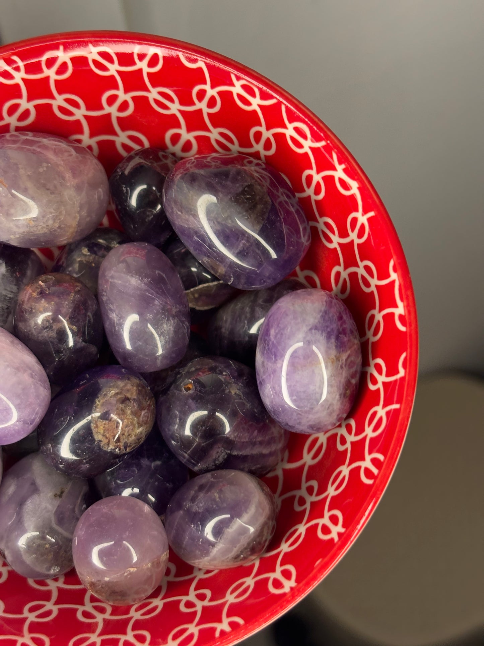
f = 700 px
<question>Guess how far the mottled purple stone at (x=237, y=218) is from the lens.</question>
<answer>The scene depth at the mottled purple stone at (x=237, y=218) is 13.9 cm.</answer>
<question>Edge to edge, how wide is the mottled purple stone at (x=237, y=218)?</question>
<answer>Side to side, the width of the mottled purple stone at (x=237, y=218) is about 2.4 cm.</answer>
